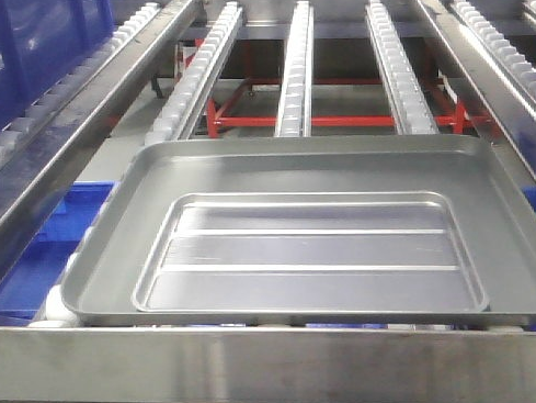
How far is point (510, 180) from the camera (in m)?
0.472
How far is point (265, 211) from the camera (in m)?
0.471
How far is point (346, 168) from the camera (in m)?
0.527
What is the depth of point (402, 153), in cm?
54.4
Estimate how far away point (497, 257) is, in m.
0.408
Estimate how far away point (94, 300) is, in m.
0.379
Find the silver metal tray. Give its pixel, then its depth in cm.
(229, 230), 43.9 cm
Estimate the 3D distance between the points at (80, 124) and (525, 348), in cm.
48.9
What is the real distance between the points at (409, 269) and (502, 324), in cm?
7.4
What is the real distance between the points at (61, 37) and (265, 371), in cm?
59.9
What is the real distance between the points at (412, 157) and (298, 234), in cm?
17.1
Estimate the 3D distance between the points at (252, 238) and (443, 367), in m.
0.177
